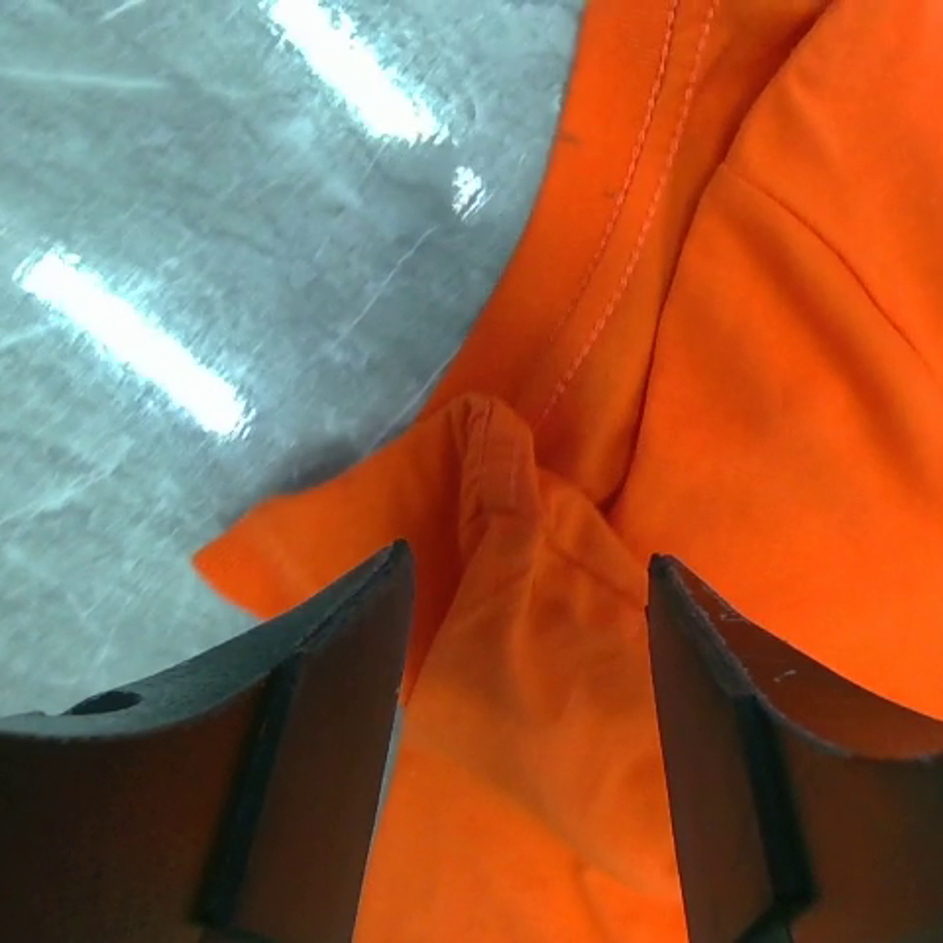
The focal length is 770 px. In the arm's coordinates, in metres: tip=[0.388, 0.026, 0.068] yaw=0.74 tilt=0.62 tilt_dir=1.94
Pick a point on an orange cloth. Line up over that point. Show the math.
Orange cloth: pixel (786, 348)
Going straight down, the gripper lands at: (510, 531)
Gap right in the picture ≈ 0.078 m
Gap up in the picture ≈ 0.033 m
Picture right, in the arm's axes = (cos(yaw), sin(yaw)) = (cos(0.74), sin(0.74)) = (0.738, 0.674)
Picture up, in the arm's axes = (-sin(yaw), cos(yaw)) = (-0.674, 0.738)
Move = gap right * picture right + gap up * picture up = 0.078 * (0.738, 0.674) + 0.033 * (-0.674, 0.738) = (0.035, 0.077) m
New position = tip + move = (0.388, 0.026) + (0.035, 0.077) = (0.423, 0.103) m
Distance to move = sqrt(0.035^2 + 0.077^2) = 0.085 m
Lined up before the move (within 0.02 m)? 0.085 >= 0.02, so no
